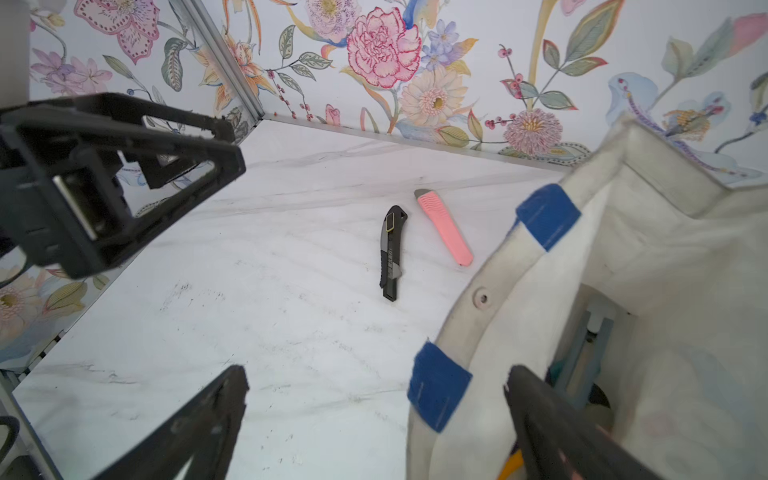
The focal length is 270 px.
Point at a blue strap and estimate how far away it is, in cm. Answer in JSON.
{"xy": [441, 379], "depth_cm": 16.3}
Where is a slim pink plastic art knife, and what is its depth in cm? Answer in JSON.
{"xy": [428, 197], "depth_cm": 47.7}
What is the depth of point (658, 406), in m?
0.170
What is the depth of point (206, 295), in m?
0.477
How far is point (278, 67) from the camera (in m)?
0.646
